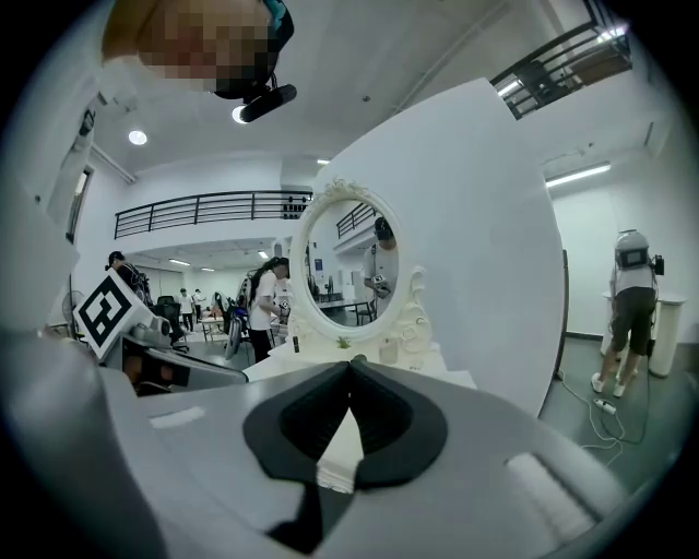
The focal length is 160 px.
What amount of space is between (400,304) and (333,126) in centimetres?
580.9

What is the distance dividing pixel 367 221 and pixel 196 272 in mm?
5646

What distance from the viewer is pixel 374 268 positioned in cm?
67.4

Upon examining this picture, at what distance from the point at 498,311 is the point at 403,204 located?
796 millimetres

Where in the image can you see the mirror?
(347,256)

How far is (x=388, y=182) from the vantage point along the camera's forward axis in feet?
3.62

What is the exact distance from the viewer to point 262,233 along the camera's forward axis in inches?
147.44

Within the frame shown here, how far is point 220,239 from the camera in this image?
3.34 m

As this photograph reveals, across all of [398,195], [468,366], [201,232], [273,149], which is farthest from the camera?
[273,149]

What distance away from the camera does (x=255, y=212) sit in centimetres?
375.8

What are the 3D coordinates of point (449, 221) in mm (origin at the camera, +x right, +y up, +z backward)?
(484, 276, -707)

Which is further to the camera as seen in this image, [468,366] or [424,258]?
[424,258]

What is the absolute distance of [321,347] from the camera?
693 mm

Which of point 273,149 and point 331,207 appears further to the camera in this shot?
point 273,149

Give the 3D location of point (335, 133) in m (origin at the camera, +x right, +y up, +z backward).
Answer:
(-0.425, 4.527, -4.199)

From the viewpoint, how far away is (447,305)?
28.98 inches

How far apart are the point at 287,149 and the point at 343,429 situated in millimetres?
6098

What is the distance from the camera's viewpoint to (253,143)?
3.60 m
